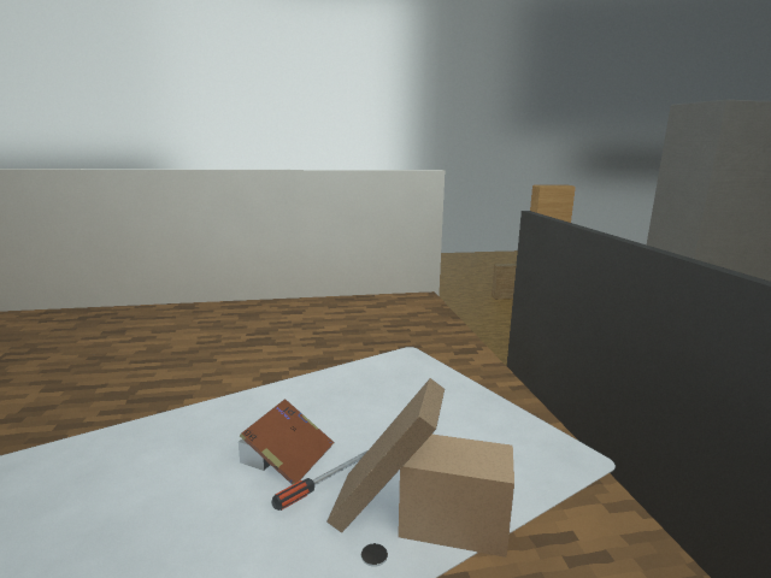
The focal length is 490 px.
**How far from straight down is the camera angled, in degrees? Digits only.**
73

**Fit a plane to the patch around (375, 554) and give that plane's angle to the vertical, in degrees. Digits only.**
90

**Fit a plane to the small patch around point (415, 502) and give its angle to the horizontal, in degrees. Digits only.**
90

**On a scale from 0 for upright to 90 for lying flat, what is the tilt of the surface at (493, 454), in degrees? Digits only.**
90

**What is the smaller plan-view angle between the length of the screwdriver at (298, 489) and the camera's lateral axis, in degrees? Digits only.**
43

